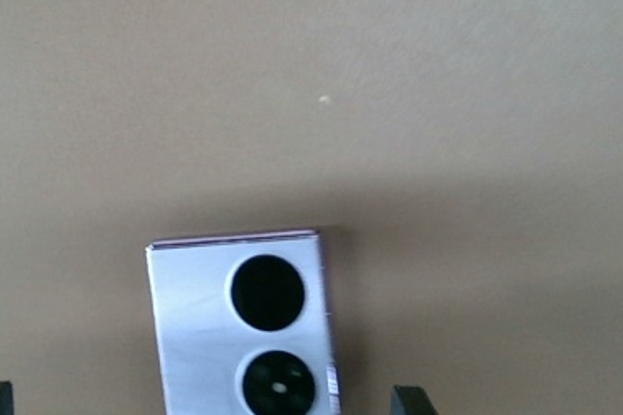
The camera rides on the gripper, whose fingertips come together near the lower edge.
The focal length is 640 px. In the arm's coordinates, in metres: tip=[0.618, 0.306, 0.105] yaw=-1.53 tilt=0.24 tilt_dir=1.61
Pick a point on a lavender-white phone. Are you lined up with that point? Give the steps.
Lavender-white phone: at (243, 336)
Going straight down, the gripper lands at: (276, 291)
Gap right in the image ~ -0.014 m
Gap up in the image ~ -0.020 m
Image right, in the arm's axes = (cos(yaw), sin(yaw)) = (cos(-1.53), sin(-1.53)) = (0.041, -0.999)
Image up, in the arm's axes = (-sin(yaw), cos(yaw)) = (0.999, 0.041)
Move = gap right * image right + gap up * image up = -0.014 * (0.041, -0.999) + (-0.020) * (0.999, 0.041) = (-0.021, 0.013) m
Target = tip + move = (0.618, 0.306) + (-0.021, 0.013) = (0.597, 0.319) m
Distance to move = sqrt((-0.021)**2 + 0.013**2) = 0.025 m
Lined up (within 0.02 m)? 0.025 >= 0.02, so no
